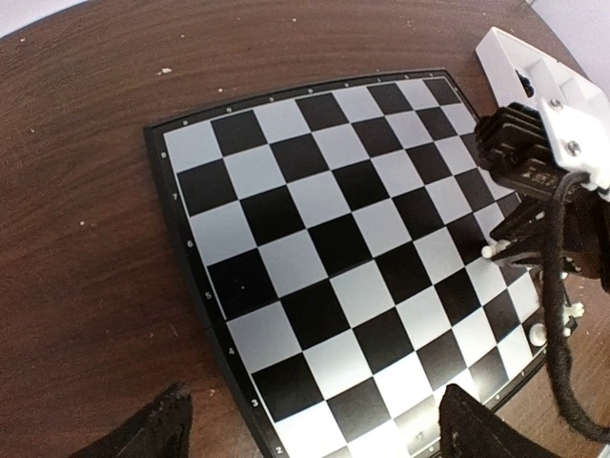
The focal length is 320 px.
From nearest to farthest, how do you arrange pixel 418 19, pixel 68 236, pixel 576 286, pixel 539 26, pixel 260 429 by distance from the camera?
1. pixel 260 429
2. pixel 68 236
3. pixel 576 286
4. pixel 418 19
5. pixel 539 26

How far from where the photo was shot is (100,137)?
0.197 m

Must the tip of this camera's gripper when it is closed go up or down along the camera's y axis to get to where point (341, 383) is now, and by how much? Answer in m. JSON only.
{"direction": "down", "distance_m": 0.030}

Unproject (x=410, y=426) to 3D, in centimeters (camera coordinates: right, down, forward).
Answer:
(6.0, 11.6, 16.9)

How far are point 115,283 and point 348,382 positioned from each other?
154 millimetres

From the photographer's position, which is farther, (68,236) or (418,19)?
(418,19)

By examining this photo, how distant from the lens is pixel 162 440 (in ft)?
0.234

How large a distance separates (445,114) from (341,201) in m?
0.138

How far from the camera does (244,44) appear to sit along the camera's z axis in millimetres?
249

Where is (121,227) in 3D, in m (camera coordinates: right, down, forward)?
(-0.126, -0.007, 0.184)

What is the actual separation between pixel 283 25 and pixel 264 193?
19.4 cm

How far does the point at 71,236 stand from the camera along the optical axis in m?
0.174

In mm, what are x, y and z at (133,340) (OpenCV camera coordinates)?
(-109, 62, 167)

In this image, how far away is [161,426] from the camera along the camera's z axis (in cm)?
7.1

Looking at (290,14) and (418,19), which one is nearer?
(290,14)

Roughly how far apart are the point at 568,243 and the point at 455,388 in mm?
112

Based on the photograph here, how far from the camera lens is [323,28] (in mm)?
275

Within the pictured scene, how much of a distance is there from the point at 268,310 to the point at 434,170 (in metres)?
0.157

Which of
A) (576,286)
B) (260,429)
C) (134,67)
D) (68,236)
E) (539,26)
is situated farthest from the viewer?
(539,26)

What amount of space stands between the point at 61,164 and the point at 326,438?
0.261m

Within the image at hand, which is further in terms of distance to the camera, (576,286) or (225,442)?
(576,286)

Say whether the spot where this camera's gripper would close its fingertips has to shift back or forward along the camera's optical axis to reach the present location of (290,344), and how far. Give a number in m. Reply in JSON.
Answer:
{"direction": "forward", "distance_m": 0.078}

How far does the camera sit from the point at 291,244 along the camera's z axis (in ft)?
0.617

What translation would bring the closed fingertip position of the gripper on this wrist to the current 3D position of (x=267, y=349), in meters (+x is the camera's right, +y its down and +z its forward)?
(-0.027, 0.008, 0.075)

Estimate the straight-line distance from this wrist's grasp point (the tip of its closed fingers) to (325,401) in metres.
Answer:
0.082

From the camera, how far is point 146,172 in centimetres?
19.8

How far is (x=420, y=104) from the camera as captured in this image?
0.807 feet
